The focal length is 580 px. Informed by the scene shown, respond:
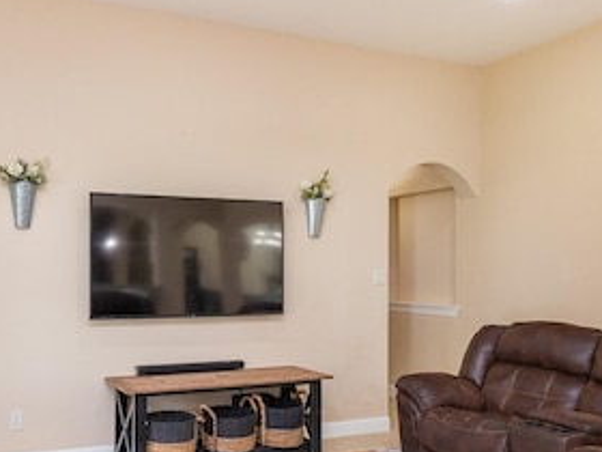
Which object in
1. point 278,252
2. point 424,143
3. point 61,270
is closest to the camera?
point 61,270

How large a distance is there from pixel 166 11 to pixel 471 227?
3.26 m

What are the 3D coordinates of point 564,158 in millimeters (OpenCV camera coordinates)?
(1866, -483, 5010)

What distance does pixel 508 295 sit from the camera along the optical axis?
210 inches

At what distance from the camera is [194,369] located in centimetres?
401

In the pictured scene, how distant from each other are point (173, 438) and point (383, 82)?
332 centimetres

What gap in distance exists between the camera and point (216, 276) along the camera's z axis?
4.12m

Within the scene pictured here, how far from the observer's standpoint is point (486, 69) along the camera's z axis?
5678mm

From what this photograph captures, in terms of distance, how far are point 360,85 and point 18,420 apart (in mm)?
3650

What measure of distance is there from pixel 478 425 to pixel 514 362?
2.90 feet

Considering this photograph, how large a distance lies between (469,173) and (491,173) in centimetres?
17

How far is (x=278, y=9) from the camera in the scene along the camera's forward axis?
4.19 meters

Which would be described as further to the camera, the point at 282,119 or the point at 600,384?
the point at 282,119

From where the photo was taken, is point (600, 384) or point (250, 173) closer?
point (600, 384)

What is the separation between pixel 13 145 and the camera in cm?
344

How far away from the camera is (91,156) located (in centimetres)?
373

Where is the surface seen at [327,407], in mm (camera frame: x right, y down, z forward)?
(169, 1454, 4736)

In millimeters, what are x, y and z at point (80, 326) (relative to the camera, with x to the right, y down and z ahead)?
(-1477, 669, 3640)

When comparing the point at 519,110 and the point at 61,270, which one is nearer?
the point at 61,270

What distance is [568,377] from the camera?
12.8 ft

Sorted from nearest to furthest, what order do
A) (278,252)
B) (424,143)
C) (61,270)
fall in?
1. (61,270)
2. (278,252)
3. (424,143)

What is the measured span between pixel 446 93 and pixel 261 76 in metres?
1.79

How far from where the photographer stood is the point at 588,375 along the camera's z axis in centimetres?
384
